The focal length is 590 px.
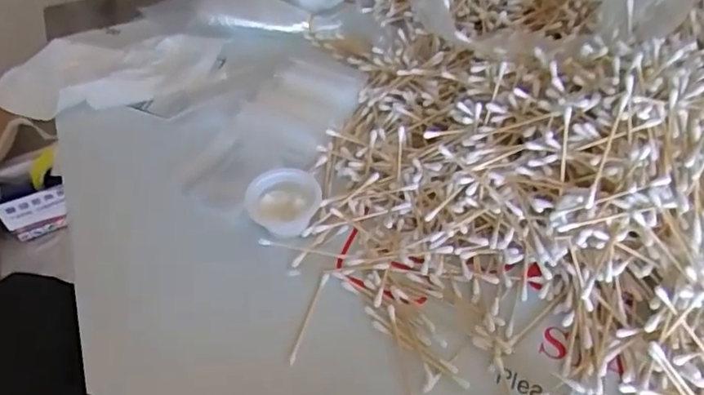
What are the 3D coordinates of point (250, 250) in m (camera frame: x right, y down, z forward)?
(-0.073, 0.038, 0.421)

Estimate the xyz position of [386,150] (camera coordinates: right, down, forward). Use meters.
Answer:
(0.028, -0.037, 0.466)

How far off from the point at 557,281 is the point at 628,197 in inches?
3.22

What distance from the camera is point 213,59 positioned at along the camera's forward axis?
544 mm

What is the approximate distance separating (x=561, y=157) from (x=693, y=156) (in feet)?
0.24

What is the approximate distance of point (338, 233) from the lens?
1.416ft

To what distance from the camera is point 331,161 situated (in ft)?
1.54

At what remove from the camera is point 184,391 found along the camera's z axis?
368 millimetres

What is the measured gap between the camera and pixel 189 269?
42.8 cm

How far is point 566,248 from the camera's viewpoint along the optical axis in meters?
0.38

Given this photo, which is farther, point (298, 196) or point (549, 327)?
point (298, 196)

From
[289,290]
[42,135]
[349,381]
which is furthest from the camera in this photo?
[42,135]

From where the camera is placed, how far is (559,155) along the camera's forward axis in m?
0.38

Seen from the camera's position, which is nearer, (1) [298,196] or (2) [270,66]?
(1) [298,196]

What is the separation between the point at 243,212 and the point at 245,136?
76 millimetres

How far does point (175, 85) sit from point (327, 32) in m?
0.16

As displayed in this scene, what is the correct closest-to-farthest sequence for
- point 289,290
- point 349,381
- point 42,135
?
point 349,381 → point 289,290 → point 42,135

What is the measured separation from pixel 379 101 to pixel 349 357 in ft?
0.73

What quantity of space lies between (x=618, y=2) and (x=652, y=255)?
0.19 m

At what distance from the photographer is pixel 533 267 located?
40.8 centimetres

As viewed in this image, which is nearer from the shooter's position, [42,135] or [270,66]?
[270,66]

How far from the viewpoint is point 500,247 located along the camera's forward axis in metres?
0.40

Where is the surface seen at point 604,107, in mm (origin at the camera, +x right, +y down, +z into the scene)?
(163, -58, 378)
